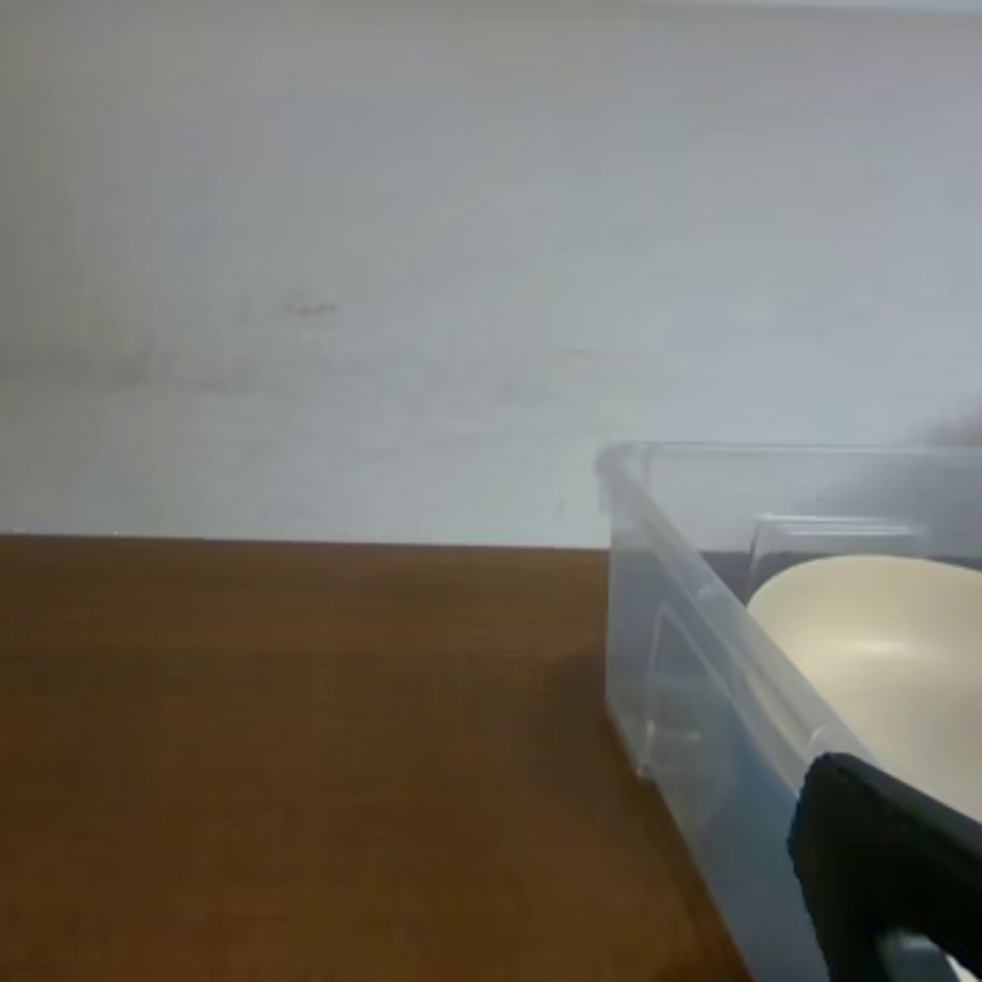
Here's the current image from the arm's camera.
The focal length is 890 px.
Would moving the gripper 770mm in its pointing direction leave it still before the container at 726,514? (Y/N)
N
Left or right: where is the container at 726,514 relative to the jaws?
right
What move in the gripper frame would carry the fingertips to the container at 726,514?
right by 176mm, down by 137mm, forward by 333mm
